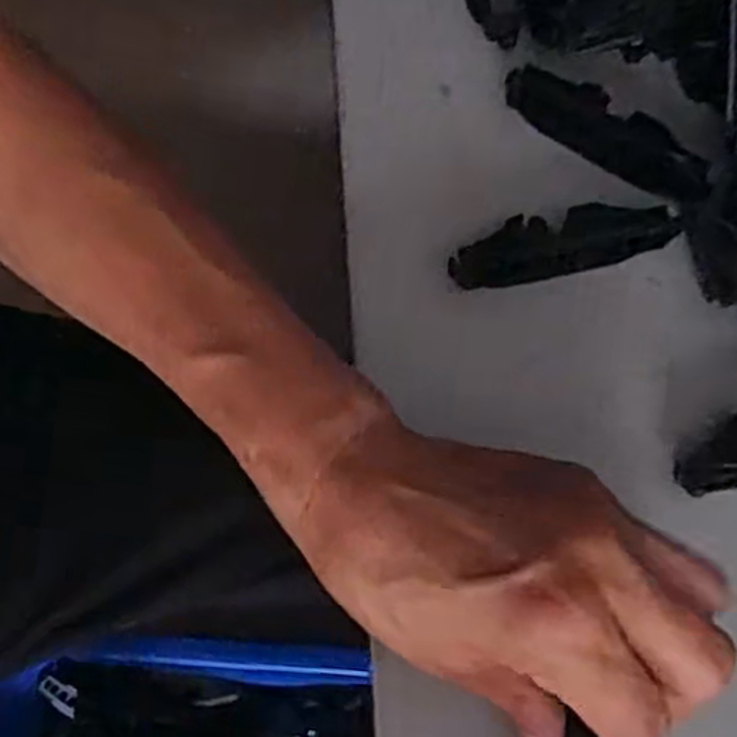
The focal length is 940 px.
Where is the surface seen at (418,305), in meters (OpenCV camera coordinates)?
(0.017, -0.022, 0.340)

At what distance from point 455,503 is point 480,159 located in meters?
0.15

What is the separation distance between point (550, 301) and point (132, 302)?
150 mm

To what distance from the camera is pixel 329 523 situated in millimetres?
268

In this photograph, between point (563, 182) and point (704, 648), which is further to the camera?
point (563, 182)

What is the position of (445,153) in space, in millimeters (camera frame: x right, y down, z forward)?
(28, -79, 358)

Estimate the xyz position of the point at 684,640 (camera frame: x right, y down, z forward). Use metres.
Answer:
(0.082, 0.071, 0.251)

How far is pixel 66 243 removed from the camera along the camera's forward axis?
295mm

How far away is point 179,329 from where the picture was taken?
289 mm

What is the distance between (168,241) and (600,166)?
0.16m

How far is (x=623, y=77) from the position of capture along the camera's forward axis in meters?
0.35

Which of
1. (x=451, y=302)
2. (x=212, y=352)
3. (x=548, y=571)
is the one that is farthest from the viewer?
(x=451, y=302)

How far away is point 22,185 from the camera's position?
0.969 ft

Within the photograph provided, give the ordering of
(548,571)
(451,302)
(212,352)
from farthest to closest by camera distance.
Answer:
(451,302)
(212,352)
(548,571)

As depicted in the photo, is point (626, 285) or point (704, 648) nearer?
point (704, 648)

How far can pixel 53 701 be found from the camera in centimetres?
70.0

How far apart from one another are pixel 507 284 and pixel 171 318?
0.404ft

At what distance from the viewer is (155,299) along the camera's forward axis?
0.29 meters

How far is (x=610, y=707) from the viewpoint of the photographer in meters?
0.24

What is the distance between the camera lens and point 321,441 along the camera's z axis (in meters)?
0.27

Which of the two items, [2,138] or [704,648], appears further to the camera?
[2,138]

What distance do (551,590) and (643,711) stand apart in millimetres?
42

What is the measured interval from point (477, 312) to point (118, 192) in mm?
132
